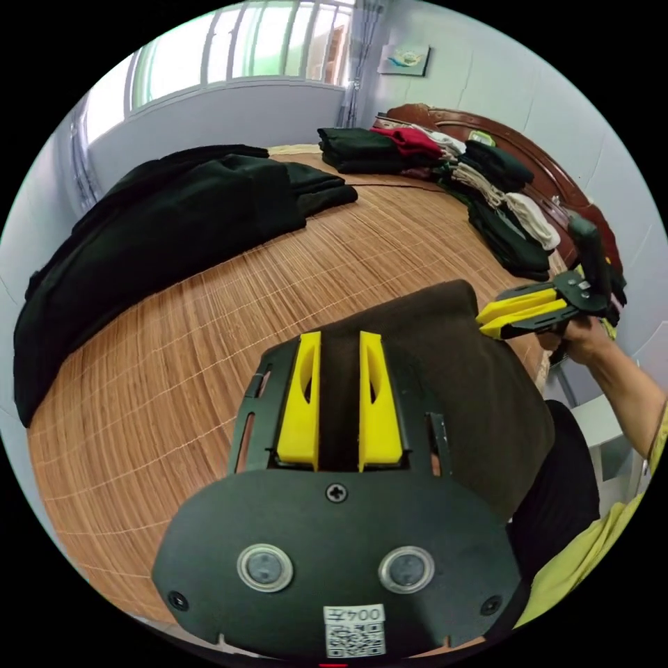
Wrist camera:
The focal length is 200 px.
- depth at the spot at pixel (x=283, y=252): 32 cm
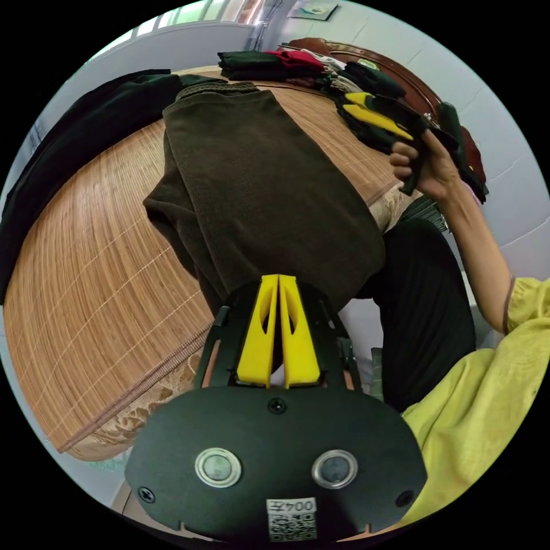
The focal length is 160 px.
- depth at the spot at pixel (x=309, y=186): 22 cm
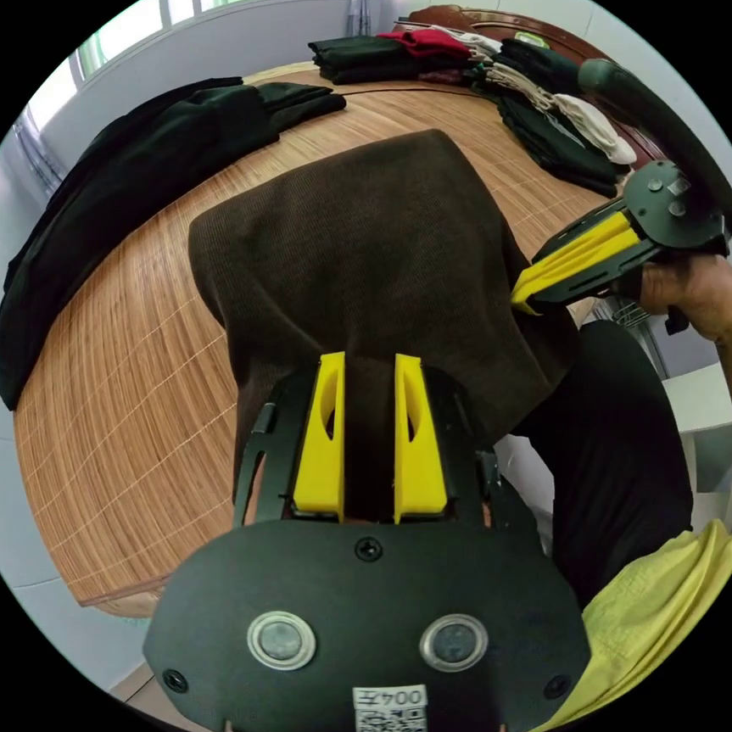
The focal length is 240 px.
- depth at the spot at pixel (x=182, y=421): 20 cm
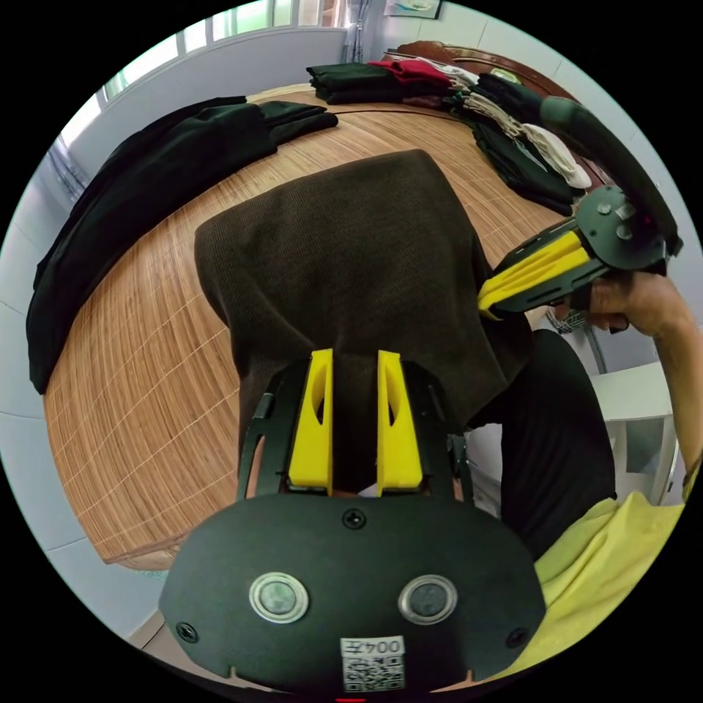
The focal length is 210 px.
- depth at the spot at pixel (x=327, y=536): 4 cm
